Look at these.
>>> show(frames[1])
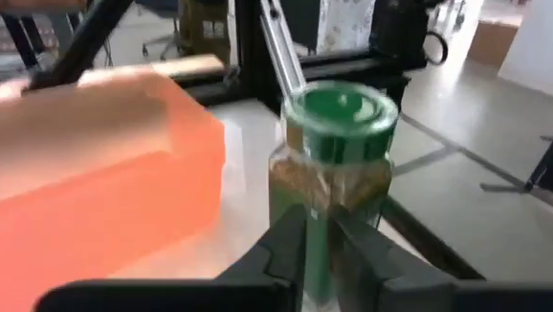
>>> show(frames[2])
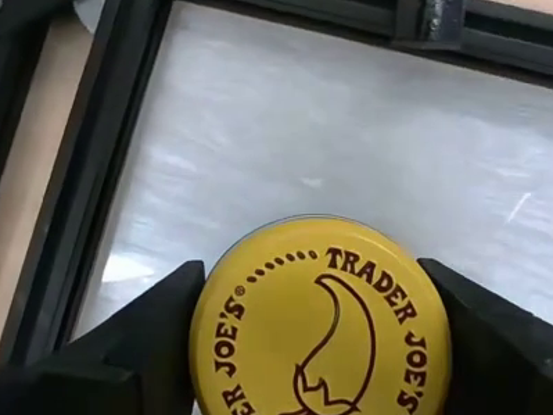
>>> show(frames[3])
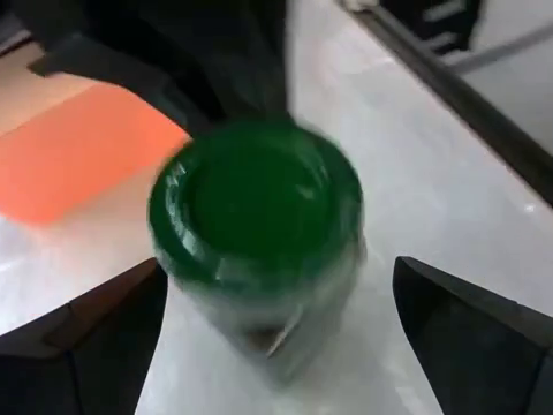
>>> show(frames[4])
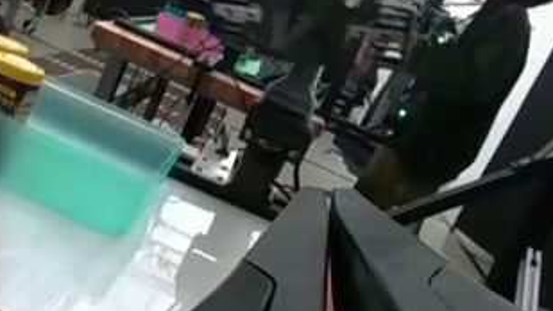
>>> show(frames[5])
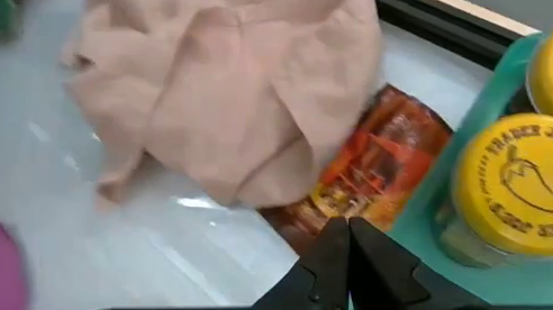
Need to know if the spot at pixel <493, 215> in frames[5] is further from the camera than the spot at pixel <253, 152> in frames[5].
No.
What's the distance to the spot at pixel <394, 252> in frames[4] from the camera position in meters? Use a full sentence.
Seen from the camera, the spot at pixel <394, 252> in frames[4] lies at a depth of 0.08 meters.
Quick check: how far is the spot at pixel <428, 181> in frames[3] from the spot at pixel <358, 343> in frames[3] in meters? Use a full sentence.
The estimated distance from the spot at pixel <358, 343> in frames[3] to the spot at pixel <428, 181> in frames[3] is 0.09 meters.
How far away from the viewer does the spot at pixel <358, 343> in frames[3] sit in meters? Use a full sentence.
The range from the camera to the spot at pixel <358, 343> in frames[3] is 0.16 meters.
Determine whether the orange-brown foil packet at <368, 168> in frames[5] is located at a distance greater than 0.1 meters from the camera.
Yes.
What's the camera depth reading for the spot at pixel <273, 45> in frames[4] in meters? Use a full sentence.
The photo places the spot at pixel <273, 45> in frames[4] at a depth of 0.49 meters.
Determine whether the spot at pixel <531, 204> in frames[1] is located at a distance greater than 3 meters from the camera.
No.
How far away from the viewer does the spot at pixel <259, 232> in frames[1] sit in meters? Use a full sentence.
The range from the camera to the spot at pixel <259, 232> in frames[1] is 0.21 meters.
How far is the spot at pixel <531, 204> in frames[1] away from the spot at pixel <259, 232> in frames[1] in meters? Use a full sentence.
The estimated distance from the spot at pixel <259, 232> in frames[1] to the spot at pixel <531, 204> in frames[1] is 1.74 meters.
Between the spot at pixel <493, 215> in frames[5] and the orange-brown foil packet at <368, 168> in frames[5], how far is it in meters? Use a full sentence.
The Euclidean distance from the orange-brown foil packet at <368, 168> in frames[5] to the spot at pixel <493, 215> in frames[5] measures 0.12 meters.
